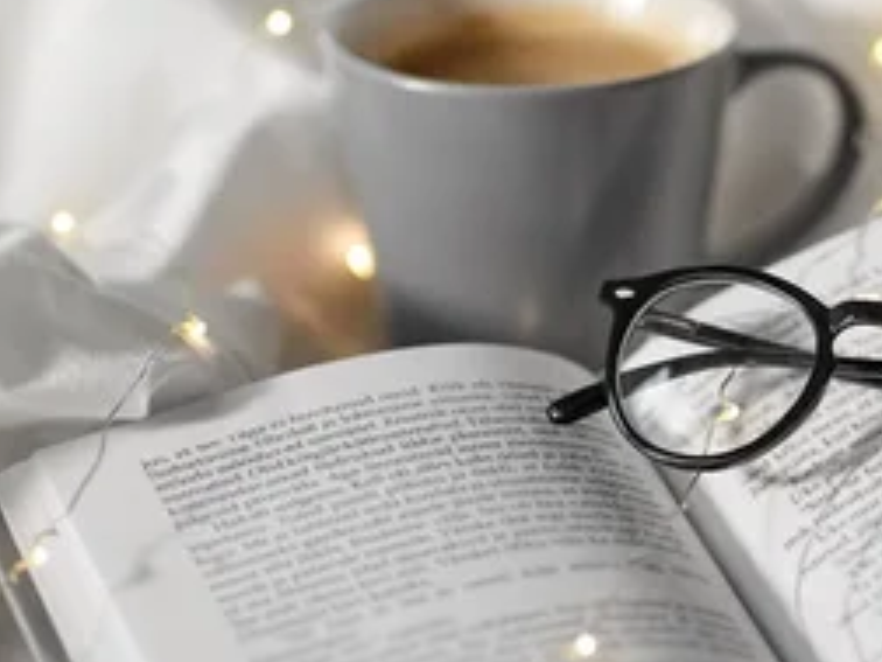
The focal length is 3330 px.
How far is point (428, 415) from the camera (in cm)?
77.9
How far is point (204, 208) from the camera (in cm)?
88.5
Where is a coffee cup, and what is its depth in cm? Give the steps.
Location: (547, 141)
Edges: (344, 162), (862, 113)
Span in pixels = √((862 − 344)² + (162 − 113)²) = 520 px
Real span ≈ 13.4 cm
Distance from the camera = focal length × real span / span in pixels = 3330 × 13.4 / 520 = 85.8 cm
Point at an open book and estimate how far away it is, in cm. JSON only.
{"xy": [764, 639], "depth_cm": 75.5}
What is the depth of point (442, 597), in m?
0.728
